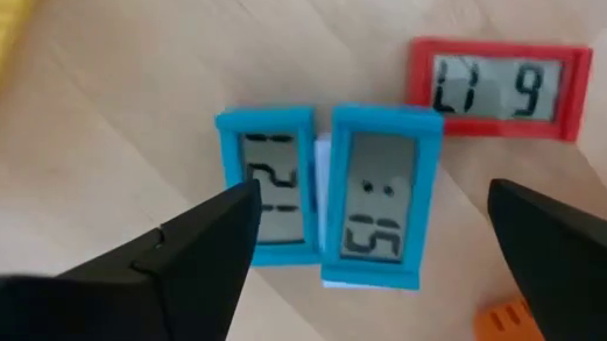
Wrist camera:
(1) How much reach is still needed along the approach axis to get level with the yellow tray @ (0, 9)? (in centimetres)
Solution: 2.7 centimetres.
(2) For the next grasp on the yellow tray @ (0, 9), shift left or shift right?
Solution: Left.
